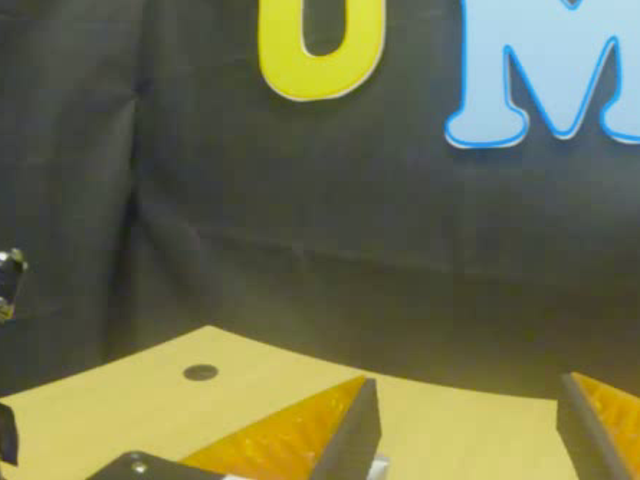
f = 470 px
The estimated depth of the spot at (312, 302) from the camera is 83 centimetres.
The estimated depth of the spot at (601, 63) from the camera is 43 centimetres.
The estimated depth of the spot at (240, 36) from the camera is 86 centimetres.
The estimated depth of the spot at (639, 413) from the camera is 10 centimetres.
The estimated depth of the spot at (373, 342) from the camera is 76 centimetres.
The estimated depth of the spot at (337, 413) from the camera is 14 centimetres.
